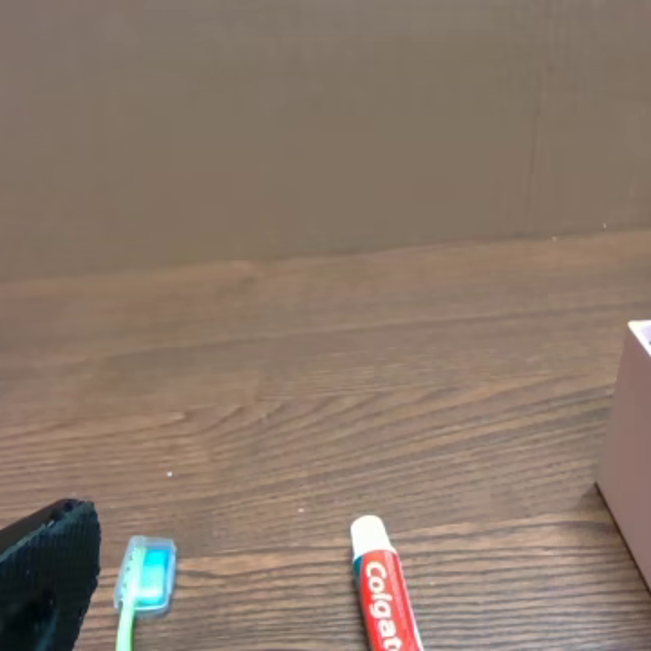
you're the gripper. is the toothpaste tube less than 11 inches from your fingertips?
Yes
